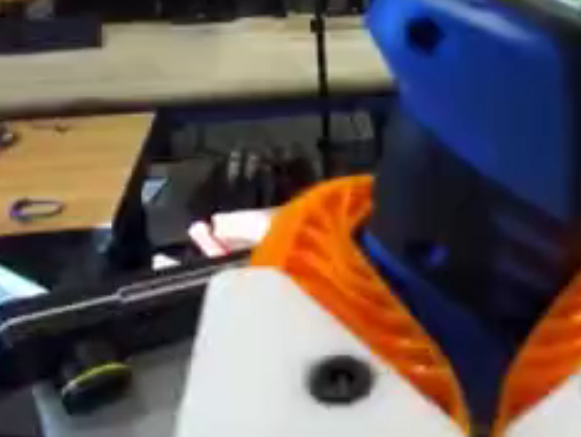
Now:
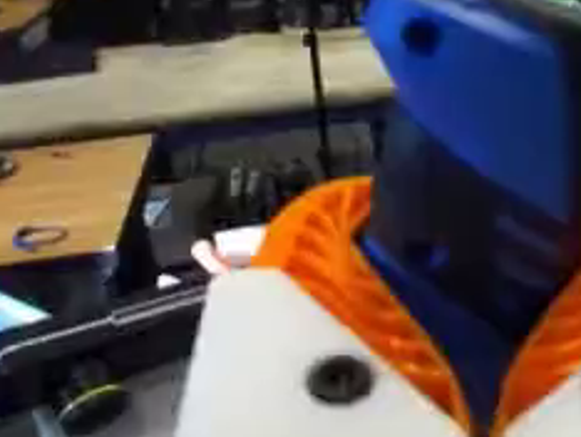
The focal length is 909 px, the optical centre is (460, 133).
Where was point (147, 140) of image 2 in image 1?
[148, 118]
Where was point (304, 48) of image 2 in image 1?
[310, 34]
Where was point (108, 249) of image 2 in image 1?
[104, 225]
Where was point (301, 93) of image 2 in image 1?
[305, 78]
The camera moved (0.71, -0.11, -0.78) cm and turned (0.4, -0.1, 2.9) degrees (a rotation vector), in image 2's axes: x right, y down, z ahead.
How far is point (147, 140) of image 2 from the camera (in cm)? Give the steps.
Match in image 1: (148, 118)
Lens distortion: small
Without the rotation = (148, 118) rotated by (-0.4, 0.1, -2.9) degrees = (150, 140)
Shift in x = 150 − 147 = 3 px, too small to triangulate
Estimated depth ≈ 188.1 cm
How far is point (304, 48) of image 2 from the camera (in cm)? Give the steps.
Match in image 1: (310, 34)
Lens distortion: small
Without the rotation = (310, 34) rotated by (-0.4, 0.1, -2.9) degrees = (307, 48)
Shift in x = 307 − 304 = 3 px, too small to triangulate
Estimated depth ≈ 261.2 cm
